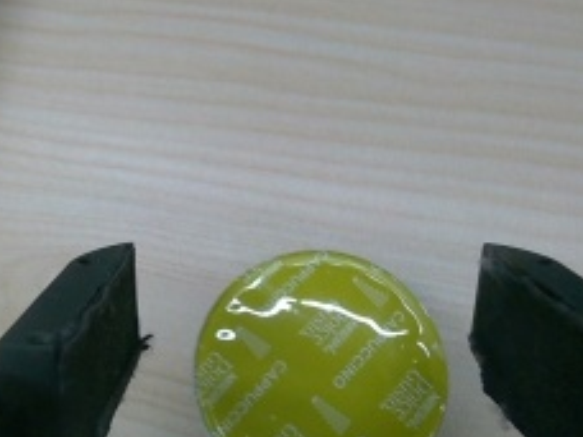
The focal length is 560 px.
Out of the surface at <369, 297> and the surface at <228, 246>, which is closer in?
The surface at <369, 297>
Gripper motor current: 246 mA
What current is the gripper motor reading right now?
246 mA
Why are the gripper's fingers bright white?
They aren't white; they're dark, nearly black.
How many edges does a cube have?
Twelve edges
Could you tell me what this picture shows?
A round, shiny green lid with pale printing sits on a light wood-grain surface between two dark gripper fingers.
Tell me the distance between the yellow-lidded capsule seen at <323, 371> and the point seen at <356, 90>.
0.112m
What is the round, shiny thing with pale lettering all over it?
It looks like the foil lid of a cappuccino coffee capsule.
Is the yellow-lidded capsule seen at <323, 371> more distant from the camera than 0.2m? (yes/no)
No
